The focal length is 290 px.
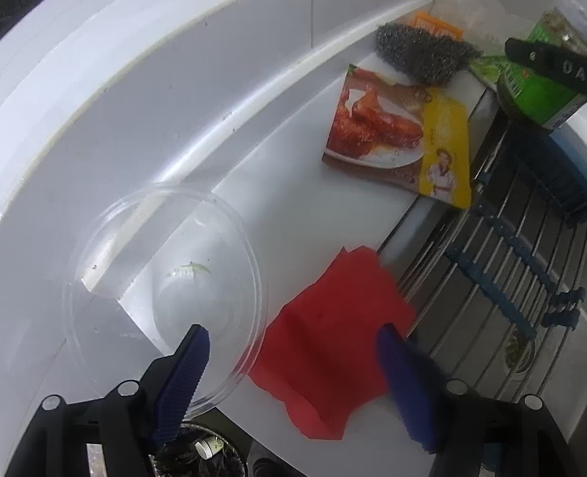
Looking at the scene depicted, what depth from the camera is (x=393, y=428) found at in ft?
0.523

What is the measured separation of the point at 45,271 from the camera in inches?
5.17

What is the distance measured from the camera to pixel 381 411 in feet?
0.539

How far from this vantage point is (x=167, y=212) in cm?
19.1

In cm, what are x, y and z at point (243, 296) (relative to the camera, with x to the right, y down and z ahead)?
(-3.4, 3.9, 19.0)

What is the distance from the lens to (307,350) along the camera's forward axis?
0.506ft

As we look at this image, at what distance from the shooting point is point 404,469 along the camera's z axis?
14.8 centimetres

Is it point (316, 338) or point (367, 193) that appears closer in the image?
point (316, 338)

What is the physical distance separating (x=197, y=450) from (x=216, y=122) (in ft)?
3.173

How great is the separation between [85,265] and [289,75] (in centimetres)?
20.7

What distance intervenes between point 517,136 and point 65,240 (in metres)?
0.475

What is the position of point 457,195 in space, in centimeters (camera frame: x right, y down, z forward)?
(12.7, -3.5, 20.1)

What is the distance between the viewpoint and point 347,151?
0.717 ft

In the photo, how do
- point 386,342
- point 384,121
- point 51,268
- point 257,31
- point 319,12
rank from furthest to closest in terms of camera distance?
point 384,121 → point 319,12 → point 257,31 → point 51,268 → point 386,342

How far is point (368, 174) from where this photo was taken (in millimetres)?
211

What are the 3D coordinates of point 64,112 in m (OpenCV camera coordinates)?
(-0.114, -0.066, 0.102)

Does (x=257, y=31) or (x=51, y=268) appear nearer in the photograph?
(x=51, y=268)

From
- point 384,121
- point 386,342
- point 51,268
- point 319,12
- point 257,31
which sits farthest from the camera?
point 384,121

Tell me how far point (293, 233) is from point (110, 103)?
0.144 m

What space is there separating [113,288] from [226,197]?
0.362 ft

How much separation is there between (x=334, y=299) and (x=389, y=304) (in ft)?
0.119

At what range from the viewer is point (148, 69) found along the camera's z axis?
0.120 m
